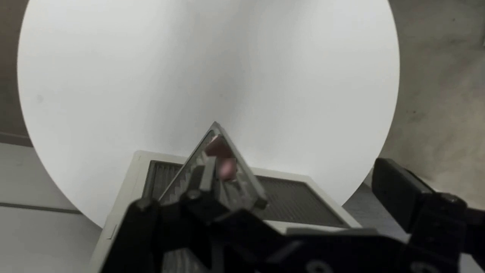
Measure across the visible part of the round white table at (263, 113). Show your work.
Actual span ≈ 91.4 cm
Edges: (23, 113), (393, 113)
Span in the image = 393 - 23 = 370 px
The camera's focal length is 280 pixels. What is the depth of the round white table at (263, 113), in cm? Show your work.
Distance = focal length × actual span / span in the image = 280 × 91.4 / 370 = 69.2 cm
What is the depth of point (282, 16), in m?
0.638
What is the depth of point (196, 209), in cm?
10.7
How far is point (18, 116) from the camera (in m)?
1.343
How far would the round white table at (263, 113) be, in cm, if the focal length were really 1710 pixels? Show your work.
Distance = focal length × actual span / span in the image = 1710 × 91.4 / 370 = 422.4 cm
